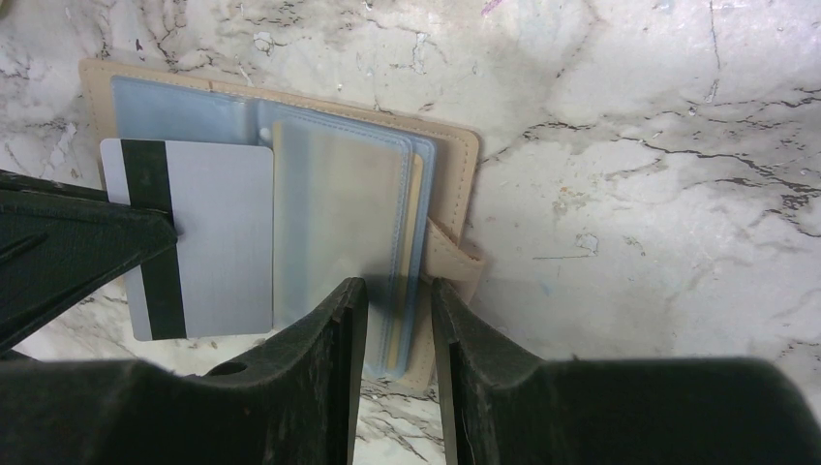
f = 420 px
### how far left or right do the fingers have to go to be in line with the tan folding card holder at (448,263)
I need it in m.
right 0.018

